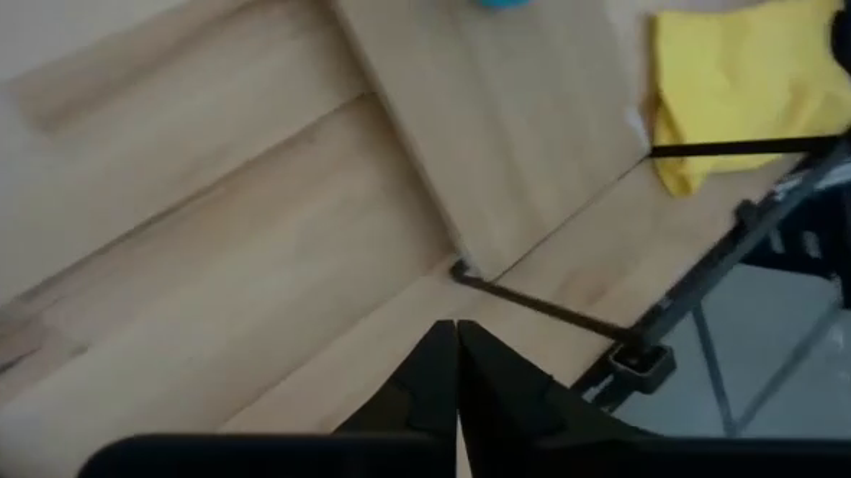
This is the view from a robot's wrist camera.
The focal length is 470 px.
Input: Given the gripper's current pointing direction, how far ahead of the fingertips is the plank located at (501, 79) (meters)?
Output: 0.257
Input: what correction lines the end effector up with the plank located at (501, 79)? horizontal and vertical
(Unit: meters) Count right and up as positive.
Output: (0.051, 0.066)
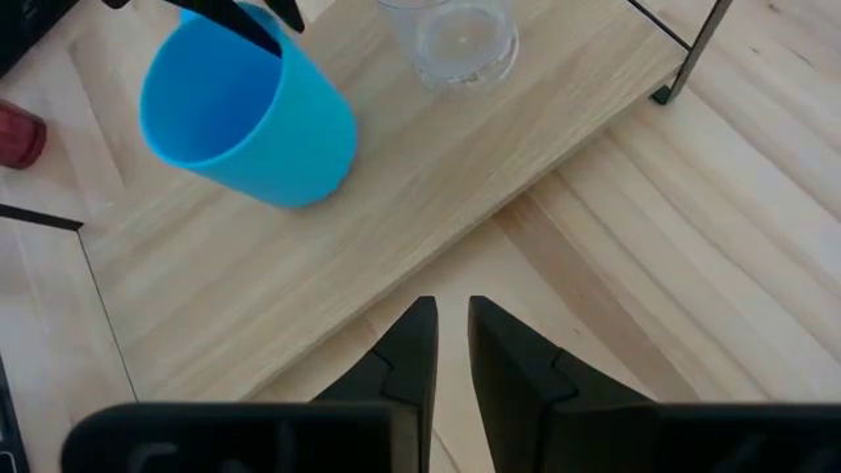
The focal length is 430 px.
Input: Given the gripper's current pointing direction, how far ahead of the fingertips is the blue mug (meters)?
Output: 0.158
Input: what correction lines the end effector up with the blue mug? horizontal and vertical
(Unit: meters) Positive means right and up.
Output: (-0.113, 0.052)
